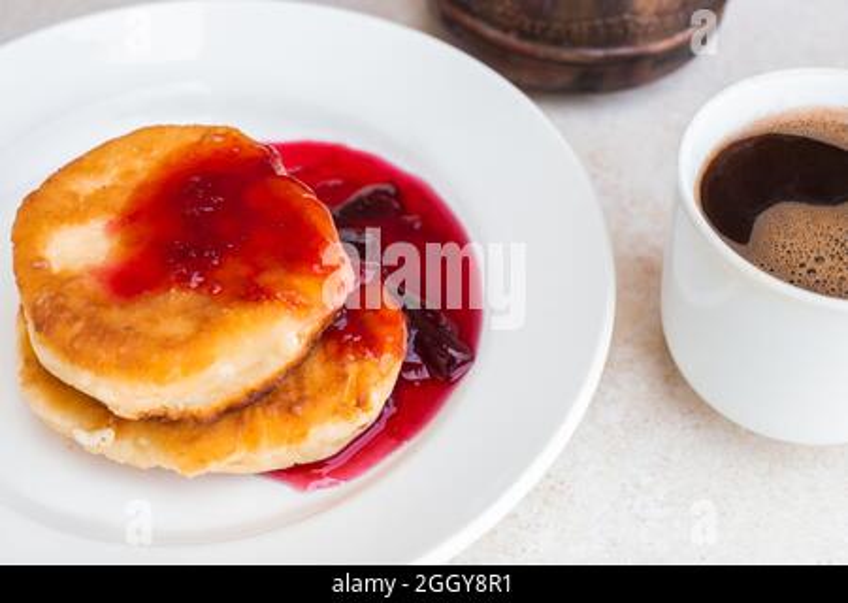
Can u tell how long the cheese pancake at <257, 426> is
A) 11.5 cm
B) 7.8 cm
B
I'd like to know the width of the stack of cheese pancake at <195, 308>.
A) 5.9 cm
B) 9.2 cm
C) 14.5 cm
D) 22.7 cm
B
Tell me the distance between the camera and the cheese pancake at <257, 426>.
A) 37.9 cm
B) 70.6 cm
A
